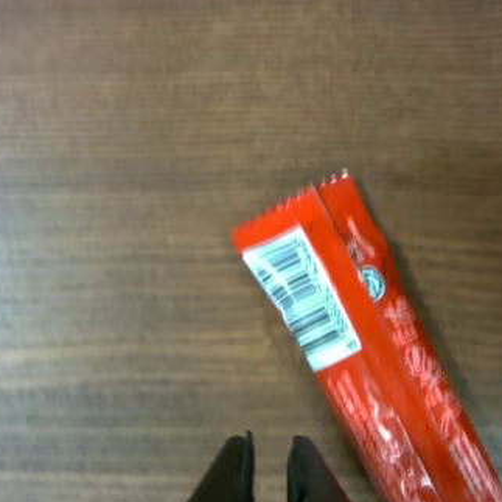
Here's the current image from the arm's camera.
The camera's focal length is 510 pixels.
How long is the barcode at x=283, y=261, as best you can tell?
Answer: 3.2cm
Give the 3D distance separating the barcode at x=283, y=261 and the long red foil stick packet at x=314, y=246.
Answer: 0.8cm
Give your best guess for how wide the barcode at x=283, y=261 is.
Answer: 1.4cm
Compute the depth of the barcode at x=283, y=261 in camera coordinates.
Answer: 12.2cm
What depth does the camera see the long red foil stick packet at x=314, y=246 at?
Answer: 12.2cm
